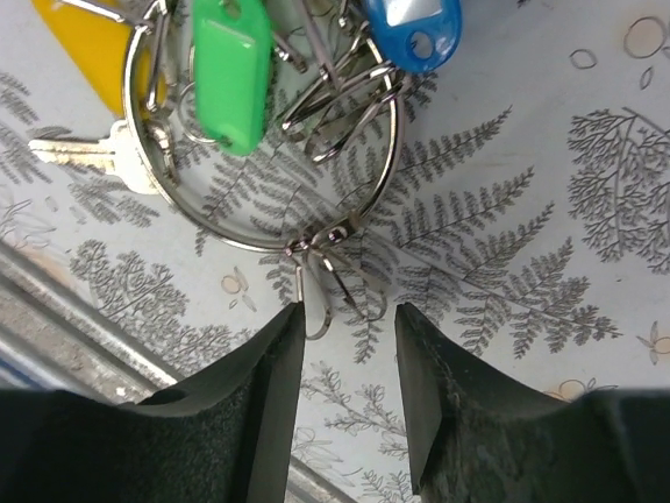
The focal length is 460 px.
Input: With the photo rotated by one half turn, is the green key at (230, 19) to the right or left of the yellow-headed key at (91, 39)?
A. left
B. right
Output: A.
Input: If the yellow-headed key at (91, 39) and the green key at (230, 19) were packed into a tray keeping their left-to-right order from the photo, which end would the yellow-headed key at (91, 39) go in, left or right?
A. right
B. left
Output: B.
